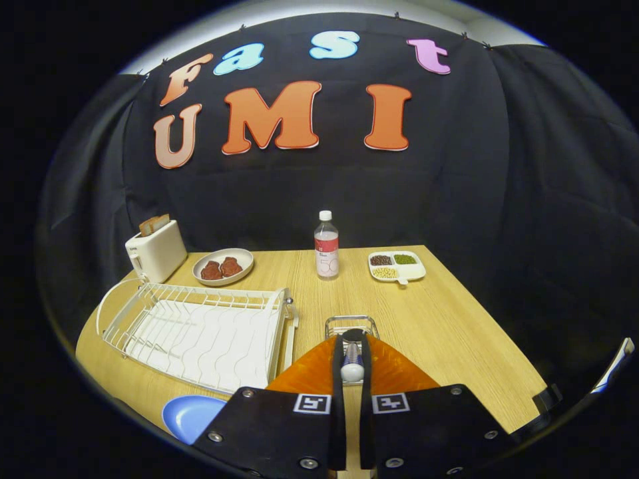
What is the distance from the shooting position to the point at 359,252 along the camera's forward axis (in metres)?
0.682

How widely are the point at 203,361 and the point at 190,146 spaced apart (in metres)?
0.787

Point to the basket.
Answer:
(351,324)

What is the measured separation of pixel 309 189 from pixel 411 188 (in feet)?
1.130

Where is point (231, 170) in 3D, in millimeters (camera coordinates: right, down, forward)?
(-311, -274, 685)

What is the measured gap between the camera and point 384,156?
0.640m

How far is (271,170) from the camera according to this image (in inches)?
26.84

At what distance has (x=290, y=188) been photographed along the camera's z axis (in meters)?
0.704

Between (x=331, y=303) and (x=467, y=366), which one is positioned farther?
(x=331, y=303)

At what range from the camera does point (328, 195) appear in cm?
70.6

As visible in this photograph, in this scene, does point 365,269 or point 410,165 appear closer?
point 365,269

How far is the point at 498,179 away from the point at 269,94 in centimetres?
88.8

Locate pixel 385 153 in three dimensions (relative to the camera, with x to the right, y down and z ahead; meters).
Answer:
(0.204, -0.326, 0.636)

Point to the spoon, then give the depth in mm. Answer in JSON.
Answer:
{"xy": [353, 366], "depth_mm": 93}

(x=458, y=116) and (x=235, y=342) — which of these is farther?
(x=458, y=116)

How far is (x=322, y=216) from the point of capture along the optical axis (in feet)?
1.611

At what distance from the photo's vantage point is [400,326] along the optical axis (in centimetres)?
36.2

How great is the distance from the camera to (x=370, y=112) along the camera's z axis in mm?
577

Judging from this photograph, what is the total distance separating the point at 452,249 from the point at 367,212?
0.381 metres

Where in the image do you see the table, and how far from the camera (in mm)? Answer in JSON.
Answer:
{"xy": [450, 319], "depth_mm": 353}
